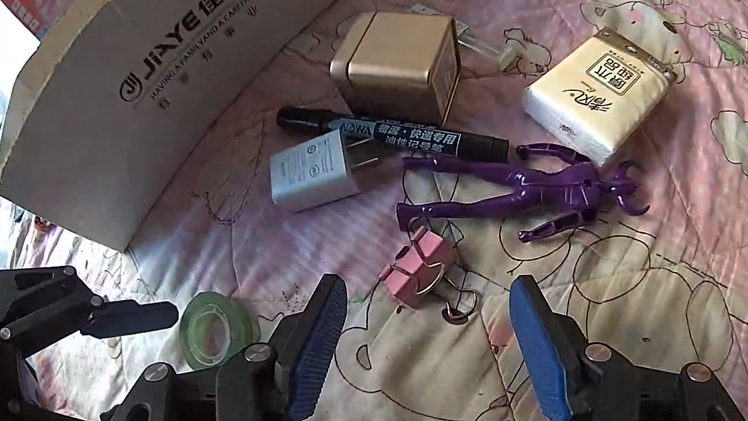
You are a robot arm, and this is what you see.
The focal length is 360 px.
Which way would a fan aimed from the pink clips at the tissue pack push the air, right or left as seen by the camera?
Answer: right
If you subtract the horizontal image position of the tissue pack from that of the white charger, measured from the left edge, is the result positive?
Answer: no
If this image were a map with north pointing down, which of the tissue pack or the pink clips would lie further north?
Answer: the pink clips
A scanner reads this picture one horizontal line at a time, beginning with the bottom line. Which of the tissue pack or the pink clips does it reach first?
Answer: the pink clips
